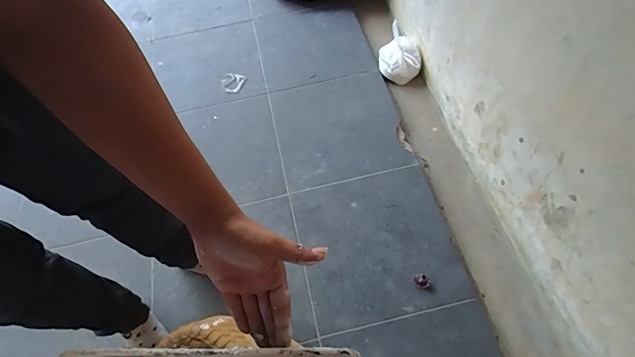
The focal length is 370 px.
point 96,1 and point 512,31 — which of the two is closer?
point 96,1

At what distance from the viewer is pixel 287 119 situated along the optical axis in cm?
117.3

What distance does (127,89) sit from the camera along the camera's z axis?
332 millimetres

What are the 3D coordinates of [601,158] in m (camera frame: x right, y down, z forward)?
(0.480, -0.035, 0.627)

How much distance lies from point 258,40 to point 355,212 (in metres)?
0.760

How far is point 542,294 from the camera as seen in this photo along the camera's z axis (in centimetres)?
86.6

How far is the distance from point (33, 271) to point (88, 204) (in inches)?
4.87

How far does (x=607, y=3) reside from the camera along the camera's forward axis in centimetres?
55.5

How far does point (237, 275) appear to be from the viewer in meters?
0.405

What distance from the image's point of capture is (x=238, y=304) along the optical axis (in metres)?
0.419

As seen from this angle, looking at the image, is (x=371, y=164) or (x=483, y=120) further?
(x=371, y=164)

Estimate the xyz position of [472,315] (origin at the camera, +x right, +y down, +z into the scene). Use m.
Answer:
(0.362, 0.321, 0.867)

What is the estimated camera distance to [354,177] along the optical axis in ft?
3.480

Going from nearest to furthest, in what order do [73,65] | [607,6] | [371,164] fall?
[73,65]
[607,6]
[371,164]

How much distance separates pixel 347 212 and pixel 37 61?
2.647 ft

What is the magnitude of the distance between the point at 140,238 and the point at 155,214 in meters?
0.074

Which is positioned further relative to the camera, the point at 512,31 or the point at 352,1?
the point at 352,1

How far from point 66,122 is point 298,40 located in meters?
1.128

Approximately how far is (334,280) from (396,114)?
533mm

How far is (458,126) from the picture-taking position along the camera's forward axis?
42.20 inches

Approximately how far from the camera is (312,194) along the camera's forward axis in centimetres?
104.7

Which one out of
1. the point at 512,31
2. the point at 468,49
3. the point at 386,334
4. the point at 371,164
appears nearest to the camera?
the point at 512,31

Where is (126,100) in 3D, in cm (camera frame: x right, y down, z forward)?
(-17.0, -7.0, 33.0)
